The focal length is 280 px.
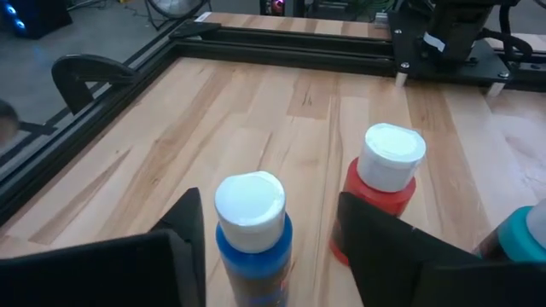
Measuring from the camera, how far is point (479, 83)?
1.076ft

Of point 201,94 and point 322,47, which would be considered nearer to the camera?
point 201,94

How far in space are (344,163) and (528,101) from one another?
24.8 cm

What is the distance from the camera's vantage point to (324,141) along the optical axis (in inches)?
10.66

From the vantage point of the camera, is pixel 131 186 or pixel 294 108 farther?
pixel 294 108

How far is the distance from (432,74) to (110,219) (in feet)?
1.18

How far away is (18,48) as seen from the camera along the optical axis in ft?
7.98

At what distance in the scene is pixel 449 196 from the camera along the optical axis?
0.730ft

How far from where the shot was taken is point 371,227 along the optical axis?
0.08 metres

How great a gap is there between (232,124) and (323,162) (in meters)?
0.11

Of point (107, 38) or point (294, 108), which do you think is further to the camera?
point (107, 38)

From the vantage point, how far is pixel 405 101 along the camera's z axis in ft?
1.04

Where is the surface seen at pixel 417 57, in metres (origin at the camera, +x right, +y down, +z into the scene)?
(0.177, -0.122, 0.340)

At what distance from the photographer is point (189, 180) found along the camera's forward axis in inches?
9.41

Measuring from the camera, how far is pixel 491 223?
20.4cm

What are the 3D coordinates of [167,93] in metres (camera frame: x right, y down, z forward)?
(-0.131, -0.077, 0.338)

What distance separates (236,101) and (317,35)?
178 mm

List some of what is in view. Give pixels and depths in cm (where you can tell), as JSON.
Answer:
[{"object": "red bottle", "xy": [381, 200]}, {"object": "blue bottle", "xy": [252, 230], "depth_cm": 9.8}]
